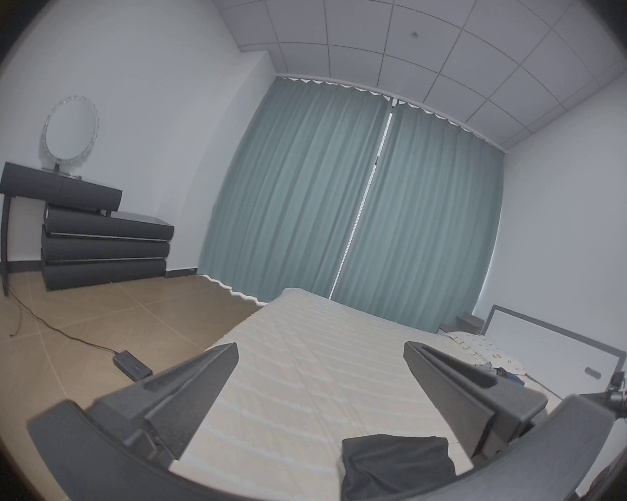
From where the picture was taken, the spot at 468,295 is about 5.5 feet away.
The estimated depth of the spot at 481,272 from the camera is 5.4 feet.
The distance between the camera and the spot at 284,99 comes out to 6.4 feet.
A straight line from the spot at 468,295 to the spot at 293,127 would be 9.3 feet long.
From the look of it, the spot at 293,127 is 6.3 feet from the camera.
The distance between the lens and the spot at 431,256 is 5.6 feet.
Relative to the camera, the spot at 294,125 sits at a depth of 6.3 feet.
Seen from the camera, the spot at 465,323 lies at a depth of 5.1 feet.
